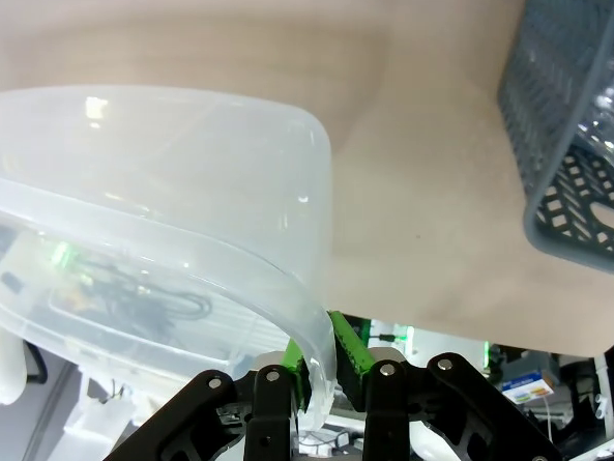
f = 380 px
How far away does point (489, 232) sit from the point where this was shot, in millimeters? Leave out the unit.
315
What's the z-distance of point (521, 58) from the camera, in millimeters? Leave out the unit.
188
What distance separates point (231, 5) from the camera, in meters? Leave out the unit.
0.226
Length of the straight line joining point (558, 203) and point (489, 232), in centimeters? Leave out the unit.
14.6
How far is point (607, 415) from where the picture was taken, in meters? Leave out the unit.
1.042
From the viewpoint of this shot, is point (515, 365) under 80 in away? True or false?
True.
